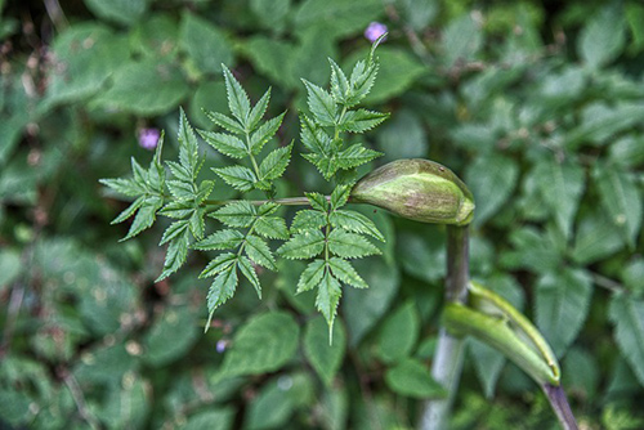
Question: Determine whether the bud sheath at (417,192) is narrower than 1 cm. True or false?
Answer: False.

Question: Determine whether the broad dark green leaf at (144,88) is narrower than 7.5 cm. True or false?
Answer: True.

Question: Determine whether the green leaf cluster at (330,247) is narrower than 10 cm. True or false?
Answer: True.

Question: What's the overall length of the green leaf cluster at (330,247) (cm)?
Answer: 7.1 cm.

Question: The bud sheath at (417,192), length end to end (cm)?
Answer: 5.6 cm.

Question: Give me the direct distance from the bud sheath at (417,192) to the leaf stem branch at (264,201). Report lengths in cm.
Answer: 7.3 cm.

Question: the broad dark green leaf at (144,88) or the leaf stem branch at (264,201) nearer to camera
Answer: The leaf stem branch.

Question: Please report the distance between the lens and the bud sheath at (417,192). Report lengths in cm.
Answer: 43.8 cm.

